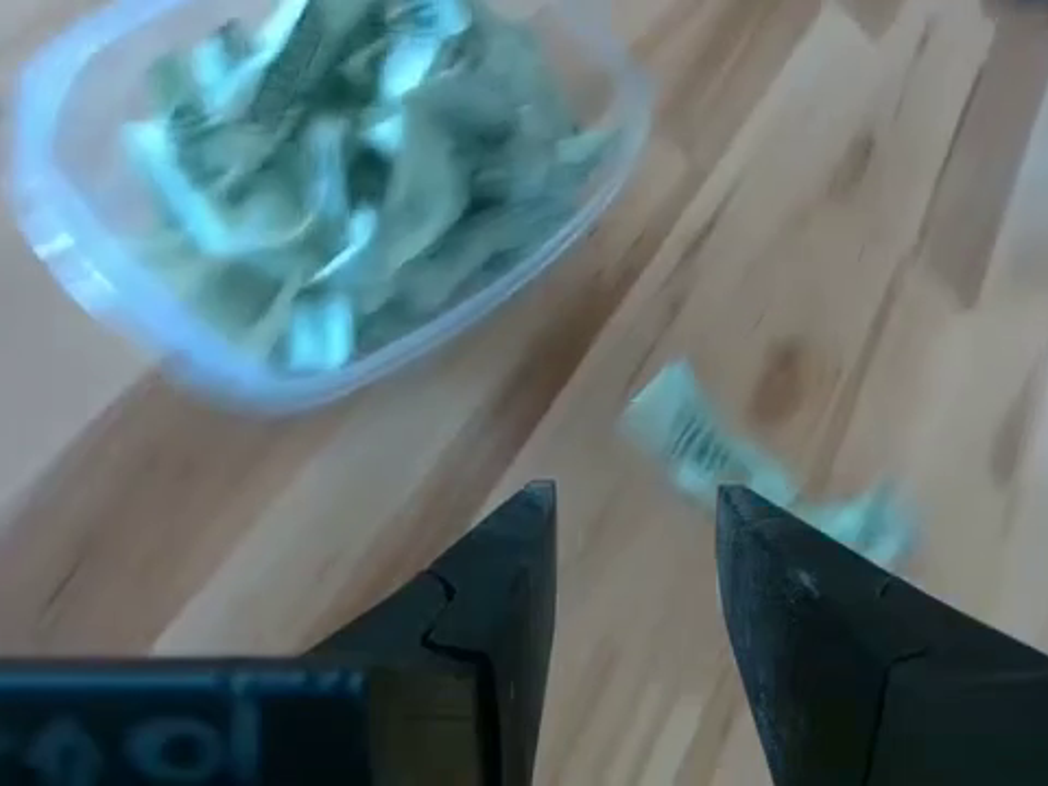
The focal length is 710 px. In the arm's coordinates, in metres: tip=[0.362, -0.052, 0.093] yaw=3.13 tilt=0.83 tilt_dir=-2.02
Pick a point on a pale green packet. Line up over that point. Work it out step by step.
Pale green packet: at (671, 422)
Spot straight below the gripper: (472, 590)
Offset right in the image: about 0.056 m
Offset up in the image: about 0.053 m
Image right, in the arm's axes = (cos(yaw), sin(yaw)) = (cos(3.13), sin(3.13)) = (-1.000, 0.012)
Image up, in the arm's axes = (-sin(yaw), cos(yaw)) = (-0.012, -1.000)
Move = offset right * image right + offset up * image up = 0.056 * (-1.000, 0.012) + 0.053 * (-0.012, -1.000) = (-0.057, -0.052) m
Goal = tip + move = (0.362, -0.052) + (-0.057, -0.052) = (0.305, -0.104) m
Length of the move = sqrt((-0.057)^2 + (-0.052)^2) = 0.077 m
Lined up to begin with (within 0.02 m)? 0.077 >= 0.02, so no
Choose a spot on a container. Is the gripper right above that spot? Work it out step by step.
Container: at (118, 287)
Spot straight below the gripper: (472, 590)
Offset right in the image: about -0.087 m
Offset up in the image: about 0.048 m
Image right, in the arm's axes = (cos(yaw), sin(yaw)) = (cos(3.13), sin(3.13)) = (-1.000, 0.012)
Image up, in the arm's axes = (-sin(yaw), cos(yaw)) = (-0.012, -1.000)
Move = offset right * image right + offset up * image up = -0.087 * (-1.000, 0.012) + 0.048 * (-0.012, -1.000) = (0.086, -0.049) m
Goal = tip + move = (0.362, -0.052) + (0.086, -0.049) = (0.448, -0.101) m
Length of the move = sqrt(0.086^2 + (-0.049)^2) = 0.099 m
Lined up (within 0.02 m)? 0.099 >= 0.02, so no
